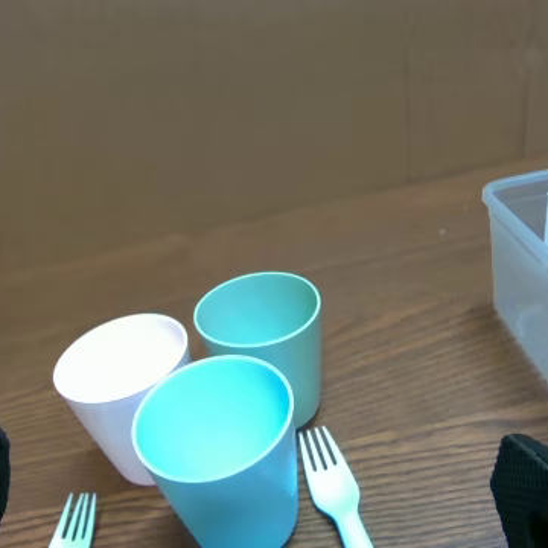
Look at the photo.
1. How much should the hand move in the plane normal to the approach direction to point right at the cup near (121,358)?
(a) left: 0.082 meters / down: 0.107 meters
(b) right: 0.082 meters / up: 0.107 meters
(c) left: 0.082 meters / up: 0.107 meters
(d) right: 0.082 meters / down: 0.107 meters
a
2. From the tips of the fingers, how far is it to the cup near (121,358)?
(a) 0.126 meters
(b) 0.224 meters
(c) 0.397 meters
b
